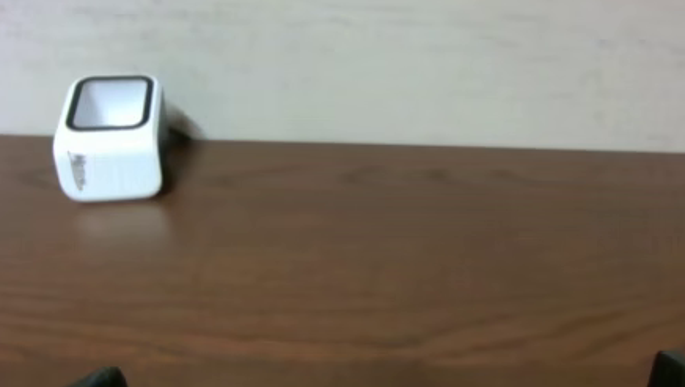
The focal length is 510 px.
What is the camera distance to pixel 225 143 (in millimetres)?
615

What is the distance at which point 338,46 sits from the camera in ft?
1.870

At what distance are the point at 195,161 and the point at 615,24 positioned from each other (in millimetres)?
480

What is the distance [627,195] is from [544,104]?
14.4 cm

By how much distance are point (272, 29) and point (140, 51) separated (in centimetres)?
15.0

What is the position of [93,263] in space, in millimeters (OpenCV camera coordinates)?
(-192, 55, 407)

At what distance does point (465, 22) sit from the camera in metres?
0.548

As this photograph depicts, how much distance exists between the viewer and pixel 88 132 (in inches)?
18.55

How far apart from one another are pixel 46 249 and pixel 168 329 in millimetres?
156

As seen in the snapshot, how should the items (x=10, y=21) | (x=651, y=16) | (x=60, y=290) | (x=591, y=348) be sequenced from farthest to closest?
(x=10, y=21)
(x=651, y=16)
(x=60, y=290)
(x=591, y=348)

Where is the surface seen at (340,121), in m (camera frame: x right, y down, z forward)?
(-0.002, -0.084, 0.609)

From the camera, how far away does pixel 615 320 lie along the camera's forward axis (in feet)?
1.119

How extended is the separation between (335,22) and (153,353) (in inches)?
15.11

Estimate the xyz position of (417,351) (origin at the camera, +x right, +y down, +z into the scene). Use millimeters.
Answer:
(48, 101, 319)

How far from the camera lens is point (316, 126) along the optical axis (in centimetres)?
61.4

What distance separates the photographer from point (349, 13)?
21.75 inches

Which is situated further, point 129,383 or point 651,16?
point 651,16

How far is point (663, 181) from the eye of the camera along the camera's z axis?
52.9 centimetres

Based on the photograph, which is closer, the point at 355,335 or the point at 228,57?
the point at 355,335

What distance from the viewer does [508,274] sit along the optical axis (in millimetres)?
388

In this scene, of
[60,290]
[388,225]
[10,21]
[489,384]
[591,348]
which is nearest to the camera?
[489,384]

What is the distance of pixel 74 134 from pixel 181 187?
0.103 meters

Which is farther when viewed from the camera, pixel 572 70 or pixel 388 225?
pixel 572 70
